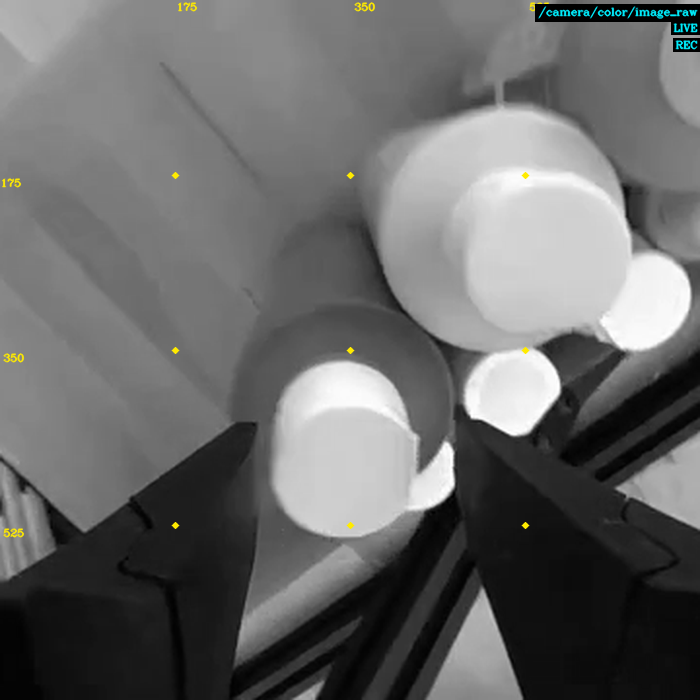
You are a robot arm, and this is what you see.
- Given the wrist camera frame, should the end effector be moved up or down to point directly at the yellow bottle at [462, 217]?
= up
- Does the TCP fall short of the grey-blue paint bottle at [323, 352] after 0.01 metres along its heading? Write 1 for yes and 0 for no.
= 1
